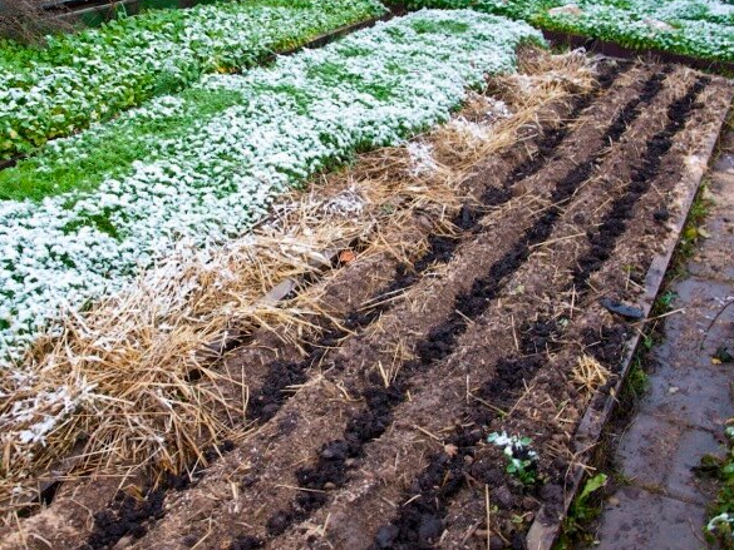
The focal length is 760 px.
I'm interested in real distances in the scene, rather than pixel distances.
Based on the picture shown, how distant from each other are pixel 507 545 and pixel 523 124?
4.37 meters

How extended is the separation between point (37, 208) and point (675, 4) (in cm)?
987

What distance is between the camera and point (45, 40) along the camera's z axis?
6385 millimetres

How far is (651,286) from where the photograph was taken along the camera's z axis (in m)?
4.61

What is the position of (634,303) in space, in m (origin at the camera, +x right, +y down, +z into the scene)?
(1.52, 0.16, 4.47)

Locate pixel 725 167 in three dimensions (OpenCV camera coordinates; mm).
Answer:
(3029, -916, 6640)

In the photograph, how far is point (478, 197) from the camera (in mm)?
5515

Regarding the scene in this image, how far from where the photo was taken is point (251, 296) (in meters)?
4.26

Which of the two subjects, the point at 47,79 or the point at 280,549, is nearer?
the point at 280,549

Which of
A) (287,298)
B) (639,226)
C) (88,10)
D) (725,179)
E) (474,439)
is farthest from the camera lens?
(88,10)

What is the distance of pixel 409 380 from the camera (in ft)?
12.4

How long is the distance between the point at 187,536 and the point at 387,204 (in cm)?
293

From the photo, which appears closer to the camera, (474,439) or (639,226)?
(474,439)

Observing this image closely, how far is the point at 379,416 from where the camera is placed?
3548mm

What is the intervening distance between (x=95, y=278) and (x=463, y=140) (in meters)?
3.39

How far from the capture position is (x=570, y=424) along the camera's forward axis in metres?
3.61

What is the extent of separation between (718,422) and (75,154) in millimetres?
4066

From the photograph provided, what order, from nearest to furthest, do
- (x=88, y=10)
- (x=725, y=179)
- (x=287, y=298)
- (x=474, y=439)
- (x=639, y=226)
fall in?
(x=474, y=439)
(x=287, y=298)
(x=639, y=226)
(x=725, y=179)
(x=88, y=10)

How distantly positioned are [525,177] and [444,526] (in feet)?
11.2

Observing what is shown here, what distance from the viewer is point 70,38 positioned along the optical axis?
259 inches

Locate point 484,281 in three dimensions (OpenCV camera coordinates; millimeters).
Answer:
(700, 36, 4603)

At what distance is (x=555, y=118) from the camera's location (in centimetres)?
686

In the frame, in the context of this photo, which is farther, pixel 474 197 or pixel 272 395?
pixel 474 197
